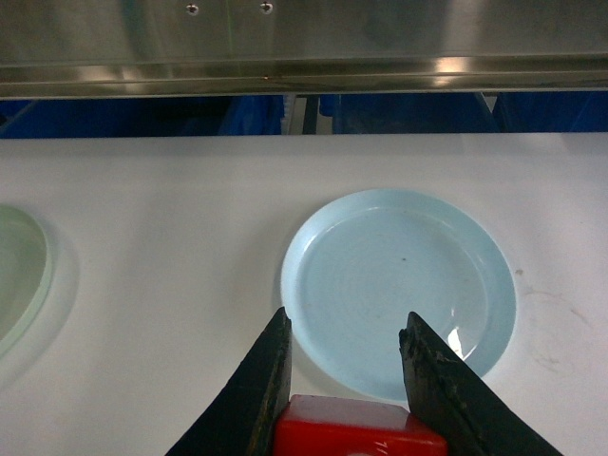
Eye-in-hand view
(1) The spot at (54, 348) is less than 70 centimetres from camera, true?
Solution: Yes
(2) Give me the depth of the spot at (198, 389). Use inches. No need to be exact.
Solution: Somewhere near 11 inches.
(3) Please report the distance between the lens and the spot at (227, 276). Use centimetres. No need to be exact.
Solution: I'd estimate 33 centimetres.
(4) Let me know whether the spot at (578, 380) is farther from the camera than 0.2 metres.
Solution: Yes
